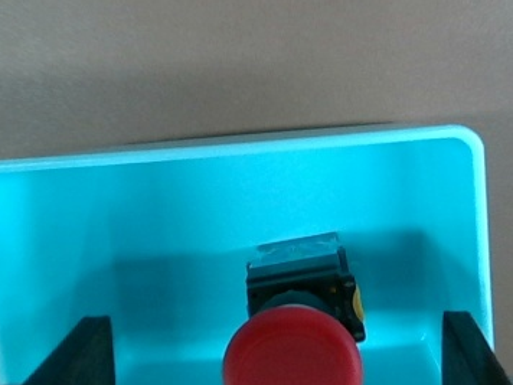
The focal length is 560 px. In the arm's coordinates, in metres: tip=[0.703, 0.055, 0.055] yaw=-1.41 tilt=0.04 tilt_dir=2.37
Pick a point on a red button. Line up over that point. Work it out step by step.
Red button: pixel (293, 362)
Spot straight below the gripper: (280, 327)
Error right in the image ≈ 0.005 m
Error up in the image ≈ -0.002 m
Image right, in the arm's axes = (cos(yaw), sin(yaw)) = (cos(-1.41), sin(-1.41)) = (0.160, -0.987)
Image up, in the arm's axes = (-sin(yaw), cos(yaw)) = (0.987, 0.160)
Move = error right · image right + error up · image up = 0.005 · (0.160, -0.987) + (-0.002) · (0.987, 0.160) = (-0.001, -0.005) m
Target = tip + move = (0.703, 0.055) + (-0.001, -0.005) = (0.702, 0.050) m
Distance to move = √((-0.001)² + (-0.005)²) = 0.005 m
Lined up to begin with (within 0.02 m)? 0.005 < 0.02, so yes
